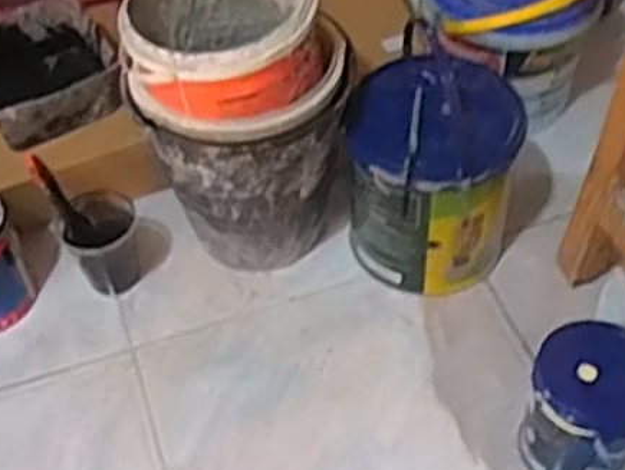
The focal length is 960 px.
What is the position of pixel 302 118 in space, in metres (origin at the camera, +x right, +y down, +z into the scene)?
(-0.009, -0.109, 0.903)

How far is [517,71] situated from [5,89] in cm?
59.0

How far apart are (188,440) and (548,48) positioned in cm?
57.6

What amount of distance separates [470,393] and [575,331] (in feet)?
0.536

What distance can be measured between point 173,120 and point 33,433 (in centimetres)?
35.3

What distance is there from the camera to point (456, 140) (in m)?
0.939

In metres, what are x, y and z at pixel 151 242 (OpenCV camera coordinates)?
(-0.180, 0.008, 1.075)

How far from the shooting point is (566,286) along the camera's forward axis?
1.048 metres

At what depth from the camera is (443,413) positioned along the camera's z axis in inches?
37.91

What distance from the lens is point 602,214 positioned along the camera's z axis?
37.04 inches

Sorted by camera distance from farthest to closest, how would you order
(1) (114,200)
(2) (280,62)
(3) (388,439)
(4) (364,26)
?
1. (4) (364,26)
2. (1) (114,200)
3. (3) (388,439)
4. (2) (280,62)

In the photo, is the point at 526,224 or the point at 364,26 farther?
the point at 364,26

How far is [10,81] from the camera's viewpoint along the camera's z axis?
1115mm

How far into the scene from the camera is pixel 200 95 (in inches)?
33.72

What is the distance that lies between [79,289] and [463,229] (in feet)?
1.372

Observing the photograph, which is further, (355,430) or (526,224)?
(526,224)

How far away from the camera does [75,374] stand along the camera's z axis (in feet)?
3.300

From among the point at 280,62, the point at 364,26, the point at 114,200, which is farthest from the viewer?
the point at 364,26

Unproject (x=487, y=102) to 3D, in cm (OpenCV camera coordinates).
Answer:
(17.4, -13.1, 95.5)

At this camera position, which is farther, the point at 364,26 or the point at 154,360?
the point at 364,26

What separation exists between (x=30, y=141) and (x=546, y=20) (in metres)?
0.579

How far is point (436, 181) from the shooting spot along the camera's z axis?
0.925 meters

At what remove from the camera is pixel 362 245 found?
107.5 centimetres
